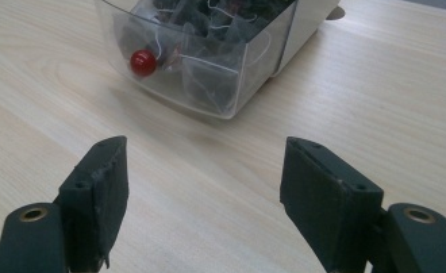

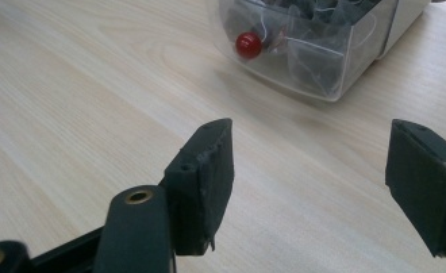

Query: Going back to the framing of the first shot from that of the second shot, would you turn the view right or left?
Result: right
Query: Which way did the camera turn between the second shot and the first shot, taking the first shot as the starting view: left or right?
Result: left
